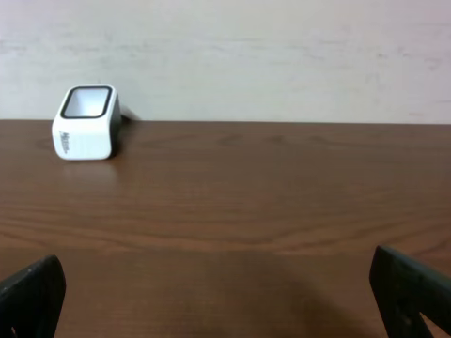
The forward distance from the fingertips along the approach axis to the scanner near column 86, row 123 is 36.8 centimeters.
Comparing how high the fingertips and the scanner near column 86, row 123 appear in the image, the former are lower.
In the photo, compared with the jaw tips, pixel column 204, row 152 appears higher.
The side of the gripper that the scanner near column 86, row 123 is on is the left.
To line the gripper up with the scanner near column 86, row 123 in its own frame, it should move 18.7 centimeters left and 5.7 centimeters down.
